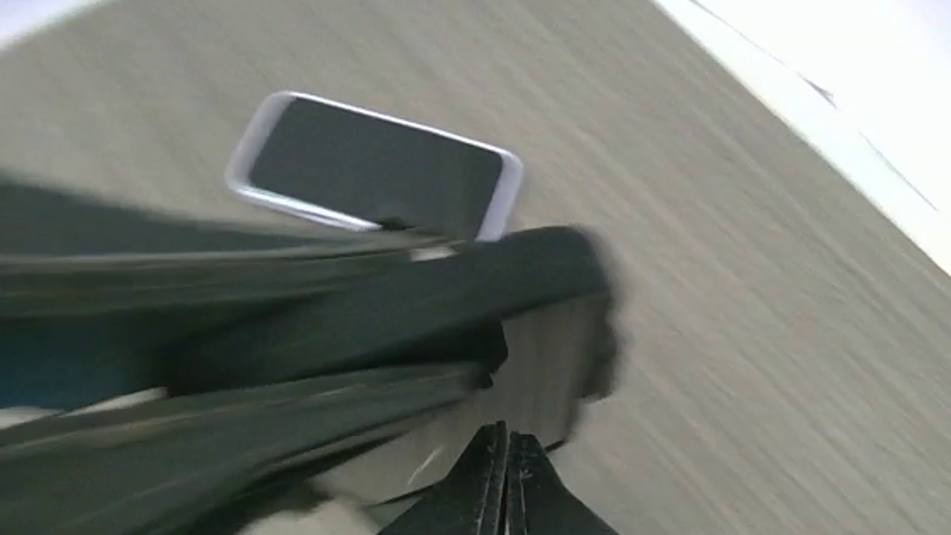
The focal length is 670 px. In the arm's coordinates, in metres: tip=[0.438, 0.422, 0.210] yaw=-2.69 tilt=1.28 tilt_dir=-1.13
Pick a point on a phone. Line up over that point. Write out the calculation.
Phone: pixel (379, 167)
Going straight down, the gripper lands at: (504, 447)
Error right in the image ≈ -0.067 m
Error up in the image ≈ 0.210 m
Image right, in the arm's axes = (cos(yaw), sin(yaw)) = (cos(-2.69), sin(-2.69)) = (-0.900, -0.436)
Image up, in the arm's axes = (-sin(yaw), cos(yaw)) = (0.436, -0.900)
Move = error right × image right + error up × image up = -0.067 × (-0.900, -0.436) + 0.210 × (0.436, -0.900) = (0.152, -0.160) m
Target = tip + move = (0.438, 0.422) + (0.152, -0.160) = (0.590, 0.262) m
Distance to move = √(0.152² + (-0.160)²) = 0.221 m
Already lined up (within 0.02 m)? 0.221 ≥ 0.02, so no
